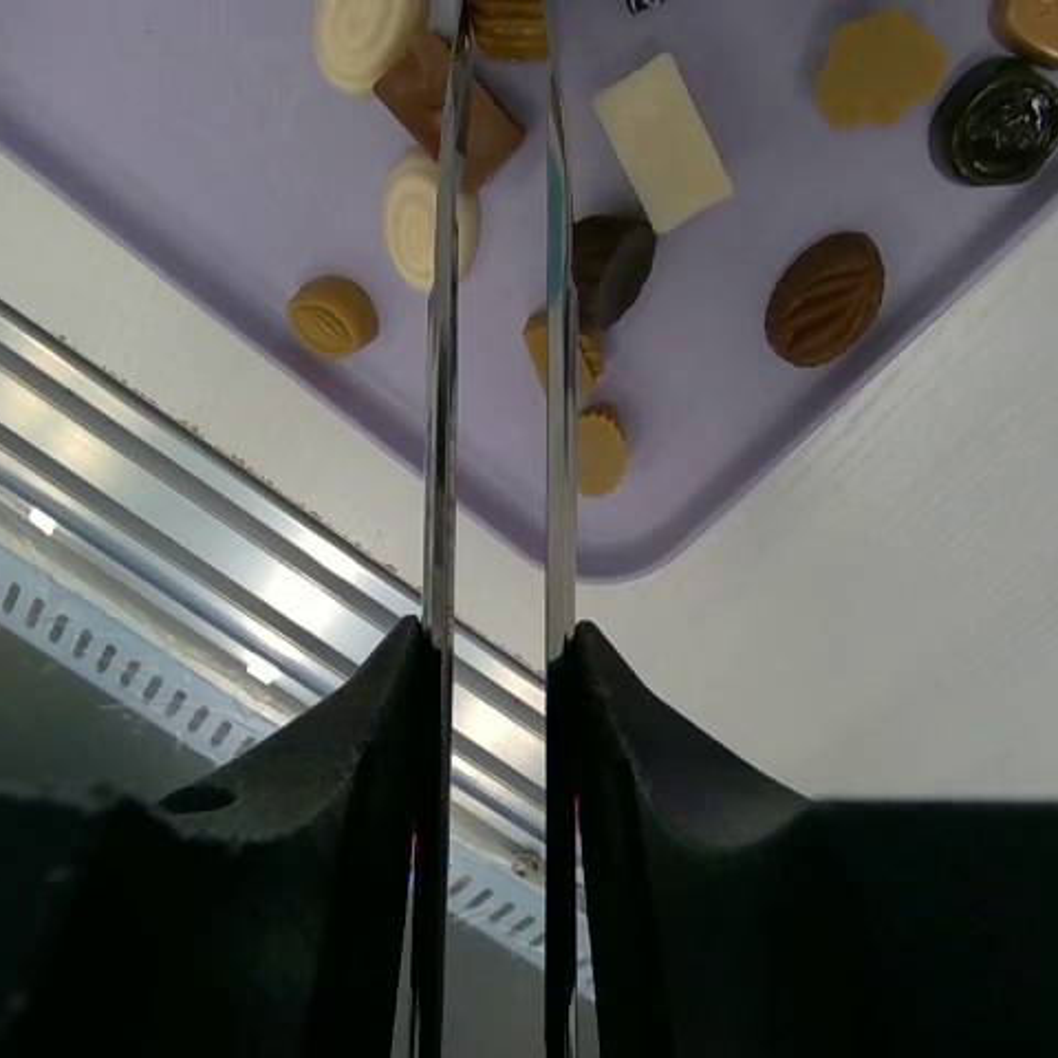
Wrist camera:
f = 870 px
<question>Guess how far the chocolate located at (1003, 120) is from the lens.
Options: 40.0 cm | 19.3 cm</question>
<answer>19.3 cm</answer>
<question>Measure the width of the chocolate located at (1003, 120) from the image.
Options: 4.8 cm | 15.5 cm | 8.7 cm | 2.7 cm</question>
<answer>2.7 cm</answer>
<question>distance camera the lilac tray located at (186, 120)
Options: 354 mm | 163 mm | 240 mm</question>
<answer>240 mm</answer>
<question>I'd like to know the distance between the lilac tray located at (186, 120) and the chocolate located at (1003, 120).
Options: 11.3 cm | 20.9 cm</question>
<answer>20.9 cm</answer>
